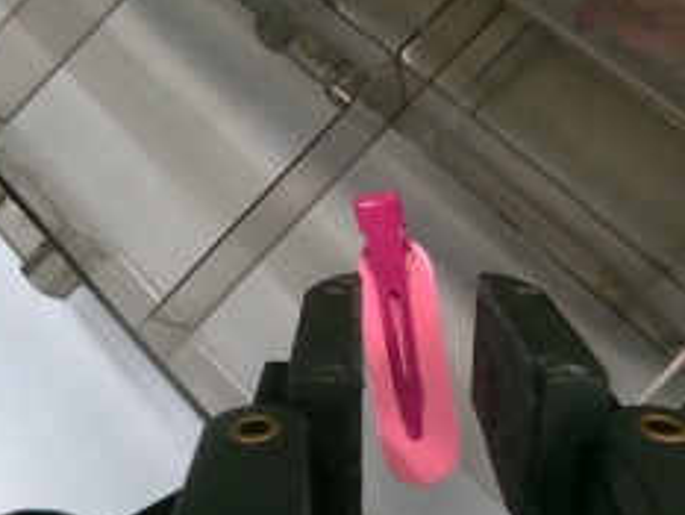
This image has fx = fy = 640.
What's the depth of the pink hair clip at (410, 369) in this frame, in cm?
9.5 cm
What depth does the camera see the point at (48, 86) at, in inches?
7.7 in
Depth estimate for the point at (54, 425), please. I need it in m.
0.163 m
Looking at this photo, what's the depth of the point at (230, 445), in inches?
2.6 in
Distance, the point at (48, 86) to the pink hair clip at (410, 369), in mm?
154 mm
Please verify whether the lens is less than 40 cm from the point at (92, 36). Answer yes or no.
yes
